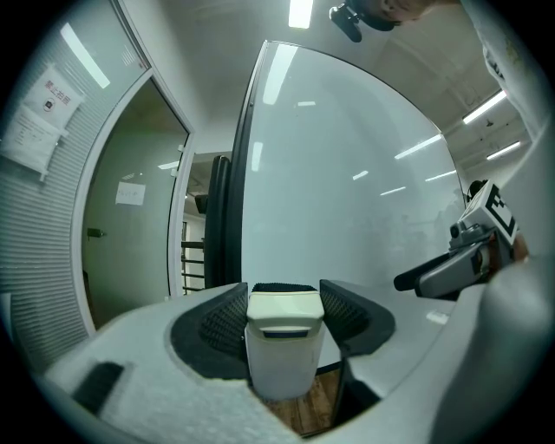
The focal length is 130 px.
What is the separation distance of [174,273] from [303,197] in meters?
1.572

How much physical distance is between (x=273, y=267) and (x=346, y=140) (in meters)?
0.234

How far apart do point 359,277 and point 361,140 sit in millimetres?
238

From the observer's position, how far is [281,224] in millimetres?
155

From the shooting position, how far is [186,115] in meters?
1.069

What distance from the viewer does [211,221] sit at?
0.428ft

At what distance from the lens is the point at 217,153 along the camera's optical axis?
4.809ft

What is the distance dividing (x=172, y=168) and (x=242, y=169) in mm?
1567

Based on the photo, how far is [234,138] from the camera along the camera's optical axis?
15.9cm

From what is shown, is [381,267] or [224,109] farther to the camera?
[224,109]

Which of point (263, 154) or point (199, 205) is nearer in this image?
point (199, 205)

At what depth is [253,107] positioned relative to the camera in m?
0.171

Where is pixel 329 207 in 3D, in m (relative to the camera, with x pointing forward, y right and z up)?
(0.170, 0.068, 0.018)

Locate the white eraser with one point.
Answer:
[281, 341]

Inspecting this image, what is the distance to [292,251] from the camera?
154mm

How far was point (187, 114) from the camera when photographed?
107.9 centimetres

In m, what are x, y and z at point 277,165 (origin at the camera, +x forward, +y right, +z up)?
(0.164, -0.002, 0.073)

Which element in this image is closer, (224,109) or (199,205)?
(199,205)
